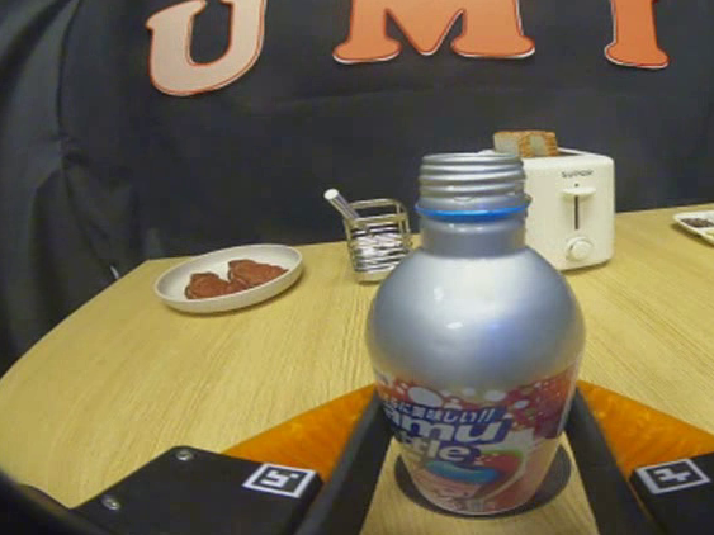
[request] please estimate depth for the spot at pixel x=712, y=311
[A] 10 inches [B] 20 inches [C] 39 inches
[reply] A
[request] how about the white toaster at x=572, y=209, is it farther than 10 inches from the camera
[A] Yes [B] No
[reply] A
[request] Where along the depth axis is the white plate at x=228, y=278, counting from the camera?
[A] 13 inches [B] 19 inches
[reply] B
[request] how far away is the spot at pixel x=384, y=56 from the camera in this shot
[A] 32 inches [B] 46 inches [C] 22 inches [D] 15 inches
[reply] C
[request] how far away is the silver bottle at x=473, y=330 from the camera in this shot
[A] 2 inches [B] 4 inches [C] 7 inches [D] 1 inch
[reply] B
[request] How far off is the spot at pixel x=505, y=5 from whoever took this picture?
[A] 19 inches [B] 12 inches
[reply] A
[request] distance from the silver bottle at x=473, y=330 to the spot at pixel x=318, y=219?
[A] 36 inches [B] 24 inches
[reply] B
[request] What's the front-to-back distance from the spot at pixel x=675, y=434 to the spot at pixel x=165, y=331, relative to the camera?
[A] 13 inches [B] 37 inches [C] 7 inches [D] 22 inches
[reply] A
